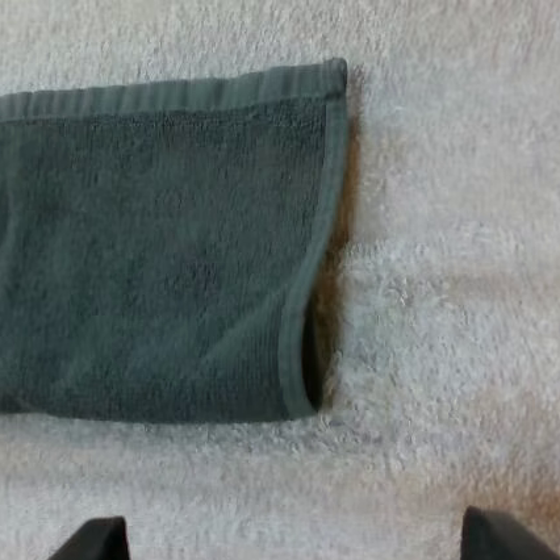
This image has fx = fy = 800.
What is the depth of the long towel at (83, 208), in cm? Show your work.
Physical span: about 13.9 cm
Edges: (83, 90), (83, 417)
Span in the image = 417 - 90 = 327 px
Distance from the camera = focal length * physical span / span in the image = 800 * 13.9 / 327 = 34.0 cm
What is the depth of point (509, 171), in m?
0.279
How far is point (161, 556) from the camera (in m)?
0.316
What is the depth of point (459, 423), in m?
0.274
